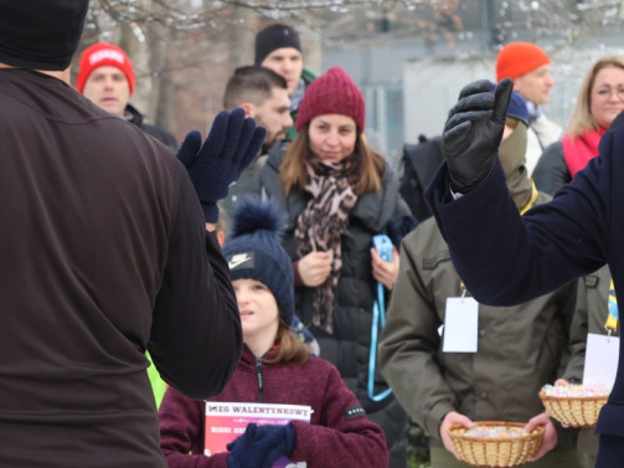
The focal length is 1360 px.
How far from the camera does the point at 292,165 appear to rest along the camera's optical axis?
241 inches

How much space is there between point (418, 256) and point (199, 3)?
9924mm

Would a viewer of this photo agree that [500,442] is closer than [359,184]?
Yes

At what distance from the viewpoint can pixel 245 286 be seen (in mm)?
4598

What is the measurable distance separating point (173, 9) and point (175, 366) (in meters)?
6.28

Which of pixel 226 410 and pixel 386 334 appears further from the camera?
pixel 386 334

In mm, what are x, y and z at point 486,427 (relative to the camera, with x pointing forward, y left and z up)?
(4706, -605, -670)

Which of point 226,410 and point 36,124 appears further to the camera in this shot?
point 226,410

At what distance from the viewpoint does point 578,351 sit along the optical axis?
4.93 meters

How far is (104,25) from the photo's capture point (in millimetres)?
10707

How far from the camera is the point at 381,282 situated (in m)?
6.06

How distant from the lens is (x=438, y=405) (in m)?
4.93

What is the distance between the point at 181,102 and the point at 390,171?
23.8 meters

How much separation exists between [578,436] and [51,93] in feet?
9.21

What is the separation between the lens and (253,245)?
4.68 metres

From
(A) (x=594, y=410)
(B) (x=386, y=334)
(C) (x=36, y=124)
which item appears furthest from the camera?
(B) (x=386, y=334)

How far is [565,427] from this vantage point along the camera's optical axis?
478 cm

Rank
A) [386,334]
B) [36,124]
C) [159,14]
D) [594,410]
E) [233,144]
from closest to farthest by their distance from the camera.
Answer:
[36,124] → [233,144] → [594,410] → [386,334] → [159,14]

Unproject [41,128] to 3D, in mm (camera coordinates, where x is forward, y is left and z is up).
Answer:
(2390, 469, 183)

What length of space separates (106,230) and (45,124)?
0.70 feet

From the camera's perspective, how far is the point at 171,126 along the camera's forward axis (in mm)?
24294

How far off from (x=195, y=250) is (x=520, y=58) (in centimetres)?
534

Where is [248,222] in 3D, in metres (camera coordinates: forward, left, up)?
(4.88, 0.23, 0.04)
